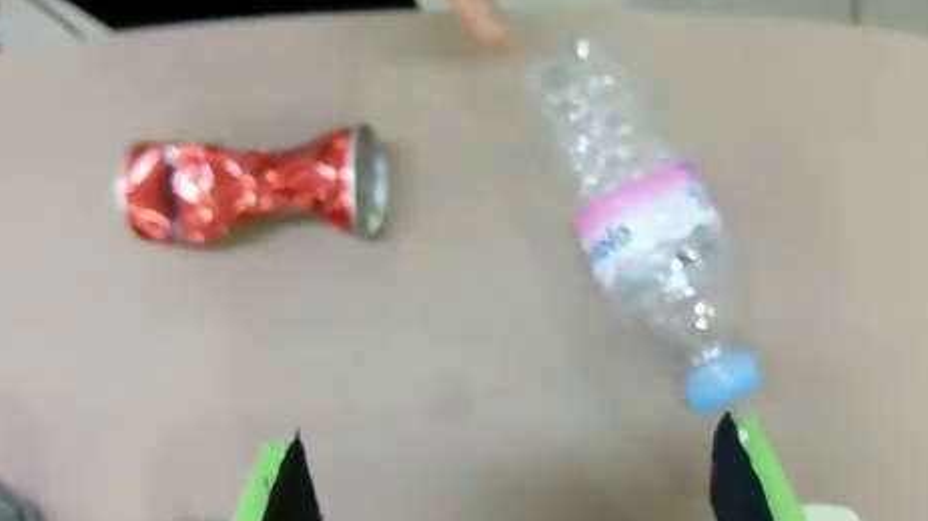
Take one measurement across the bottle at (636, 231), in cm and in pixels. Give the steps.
True span ≈ 5.6 cm
Edges: (587, 258), (706, 193)
Span in the image = √((706 − 587)² + (258 − 193)²) = 136 px
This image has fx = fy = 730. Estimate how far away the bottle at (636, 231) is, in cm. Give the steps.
Depth = focal length × true span / span in the image = 730 × 5.6 / 136 = 30.1 cm
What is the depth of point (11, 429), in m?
0.36
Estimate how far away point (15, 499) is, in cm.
34.0
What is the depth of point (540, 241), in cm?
34.2
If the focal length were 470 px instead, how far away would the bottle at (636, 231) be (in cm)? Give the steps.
Depth = focal length × true span / span in the image = 470 × 5.6 / 136 = 19.4 cm
